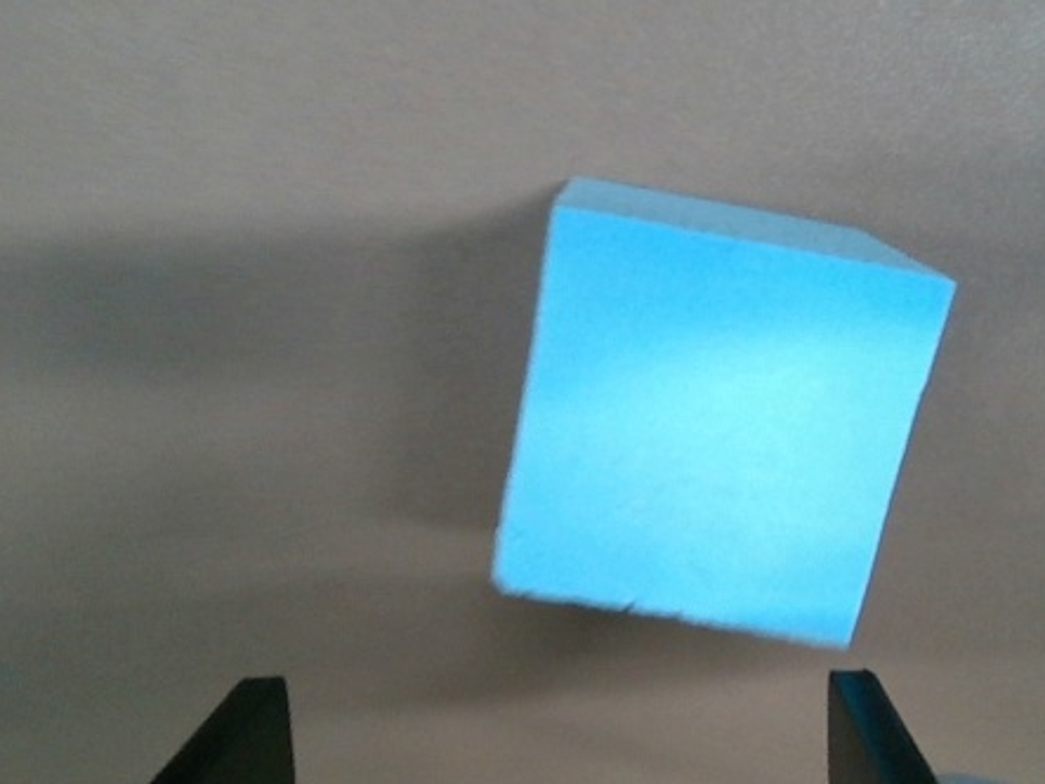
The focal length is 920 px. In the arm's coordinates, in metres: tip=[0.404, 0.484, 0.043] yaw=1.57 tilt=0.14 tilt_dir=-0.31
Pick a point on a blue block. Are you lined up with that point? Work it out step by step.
Blue block: pixel (727, 374)
Going straight down, the gripper lands at: (577, 591)
Error right in the image ≈ 0.027 m
Error up in the image ≈ 0.064 m
Image right, in the arm's axes = (cos(yaw), sin(yaw)) = (cos(1.57), sin(1.57)) = (0.001, 1.000)
Image up, in the arm's axes = (-sin(yaw), cos(yaw)) = (-1.000, 0.001)
Move = error right * image right + error up * image up = 0.027 * (0.001, 1.000) + 0.064 * (-1.000, 0.001) = (-0.064, 0.027) m
Goal = tip + move = (0.404, 0.484) + (-0.064, 0.027) = (0.340, 0.511) m
Distance to move = sqrt((-0.064)^2 + 0.027^2) = 0.069 m
Lined up (within 0.02 m)? 0.069 >= 0.02, so no
